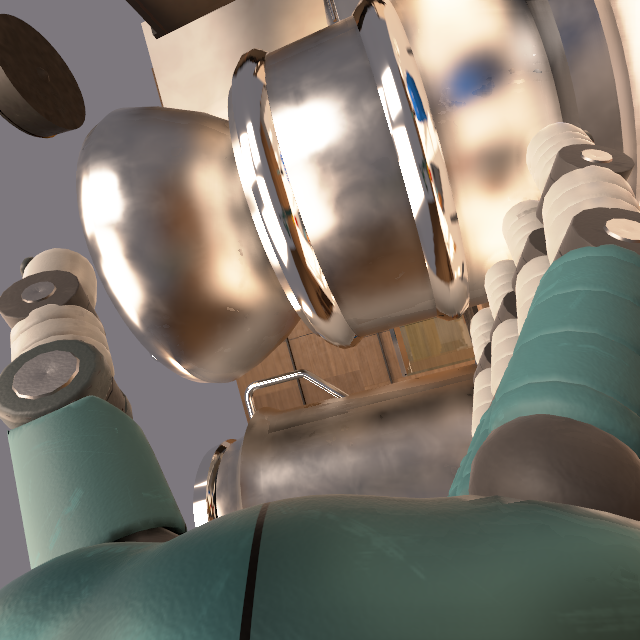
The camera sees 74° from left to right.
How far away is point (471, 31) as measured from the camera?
0.584 meters

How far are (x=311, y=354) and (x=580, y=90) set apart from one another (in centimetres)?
336.8

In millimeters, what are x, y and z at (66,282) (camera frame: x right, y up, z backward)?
(-71, 11, -119)

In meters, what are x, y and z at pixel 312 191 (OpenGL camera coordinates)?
(-0.011, 0.192, -0.638)

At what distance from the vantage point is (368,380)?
12.145 ft

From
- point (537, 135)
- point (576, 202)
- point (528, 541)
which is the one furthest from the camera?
point (537, 135)

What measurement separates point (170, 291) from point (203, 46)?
3962mm

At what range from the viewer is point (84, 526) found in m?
0.070

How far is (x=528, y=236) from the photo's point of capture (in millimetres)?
117

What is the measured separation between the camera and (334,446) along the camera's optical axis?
0.886 m

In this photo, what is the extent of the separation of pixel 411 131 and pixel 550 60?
0.197 metres

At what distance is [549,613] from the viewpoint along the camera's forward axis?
30 millimetres

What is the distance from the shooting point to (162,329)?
74.9 cm

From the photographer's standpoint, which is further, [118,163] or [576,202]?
[118,163]

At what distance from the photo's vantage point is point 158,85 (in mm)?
3900

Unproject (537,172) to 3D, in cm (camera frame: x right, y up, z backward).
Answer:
(5.7, 3.9, -11.2)

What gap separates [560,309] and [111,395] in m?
0.094

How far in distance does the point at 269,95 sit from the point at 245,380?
347.6 cm

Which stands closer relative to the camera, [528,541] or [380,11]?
[528,541]

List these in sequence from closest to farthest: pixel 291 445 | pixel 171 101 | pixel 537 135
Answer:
pixel 537 135 → pixel 291 445 → pixel 171 101

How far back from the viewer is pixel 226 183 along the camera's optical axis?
2.460 feet

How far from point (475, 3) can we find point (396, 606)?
761mm

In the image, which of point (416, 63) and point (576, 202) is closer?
point (576, 202)
